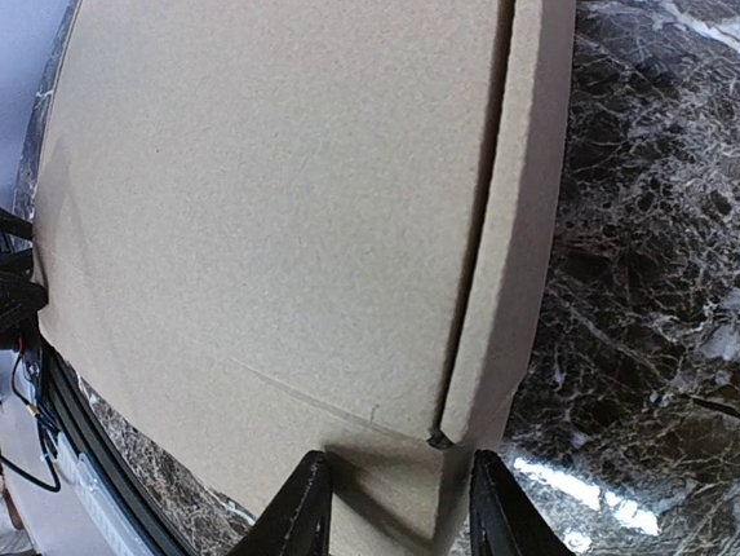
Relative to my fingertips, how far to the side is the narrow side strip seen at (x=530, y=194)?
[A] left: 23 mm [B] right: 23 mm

[B] right: 23 mm

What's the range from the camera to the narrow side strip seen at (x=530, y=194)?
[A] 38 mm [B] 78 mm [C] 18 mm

[B] 78 mm

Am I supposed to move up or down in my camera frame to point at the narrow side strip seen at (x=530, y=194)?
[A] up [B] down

[A] up

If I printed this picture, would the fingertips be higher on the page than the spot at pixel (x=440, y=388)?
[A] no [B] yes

[A] no

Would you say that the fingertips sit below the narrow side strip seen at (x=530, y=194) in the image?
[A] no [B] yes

[B] yes

